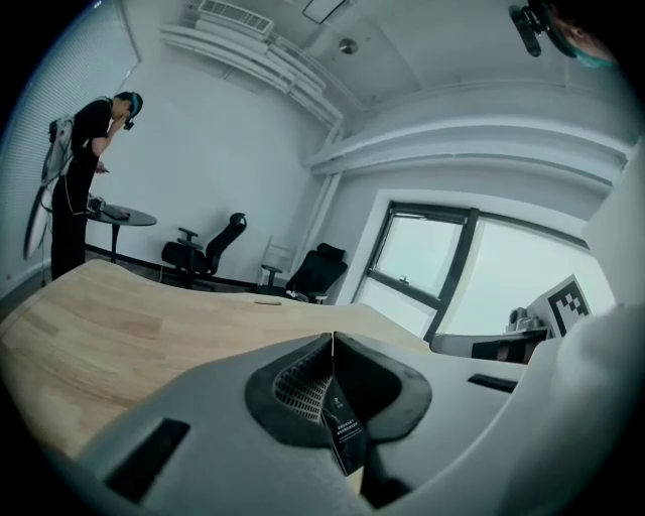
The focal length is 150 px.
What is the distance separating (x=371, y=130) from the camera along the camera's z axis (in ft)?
3.458

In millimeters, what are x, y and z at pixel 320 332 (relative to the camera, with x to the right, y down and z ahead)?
(-19, 255, 492)

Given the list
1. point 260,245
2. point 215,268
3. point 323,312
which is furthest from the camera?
point 260,245

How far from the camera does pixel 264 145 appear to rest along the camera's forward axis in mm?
1661

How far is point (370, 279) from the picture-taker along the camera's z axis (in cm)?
171.3

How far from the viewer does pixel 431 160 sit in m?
1.035

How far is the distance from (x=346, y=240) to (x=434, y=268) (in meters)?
0.971

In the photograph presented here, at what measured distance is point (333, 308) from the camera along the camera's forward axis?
733 millimetres

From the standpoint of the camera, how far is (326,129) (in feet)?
6.799

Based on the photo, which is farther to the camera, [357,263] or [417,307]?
[357,263]

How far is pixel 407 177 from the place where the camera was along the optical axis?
1.281 m

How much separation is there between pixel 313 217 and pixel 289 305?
155.8cm

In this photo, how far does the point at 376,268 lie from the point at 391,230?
1.568 ft

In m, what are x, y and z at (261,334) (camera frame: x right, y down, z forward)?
(-0.176, 0.208, 0.370)

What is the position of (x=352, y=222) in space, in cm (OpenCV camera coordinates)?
(29.9, -41.6, 173.8)

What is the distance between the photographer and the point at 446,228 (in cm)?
118.8

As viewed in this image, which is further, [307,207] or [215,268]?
[307,207]

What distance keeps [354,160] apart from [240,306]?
1707mm

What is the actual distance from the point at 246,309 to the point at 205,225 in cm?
168.8

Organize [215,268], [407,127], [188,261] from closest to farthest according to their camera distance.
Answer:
[407,127] → [188,261] → [215,268]

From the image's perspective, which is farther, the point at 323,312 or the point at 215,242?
the point at 215,242

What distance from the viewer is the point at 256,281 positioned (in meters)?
2.115

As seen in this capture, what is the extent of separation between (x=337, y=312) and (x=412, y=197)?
135.5cm
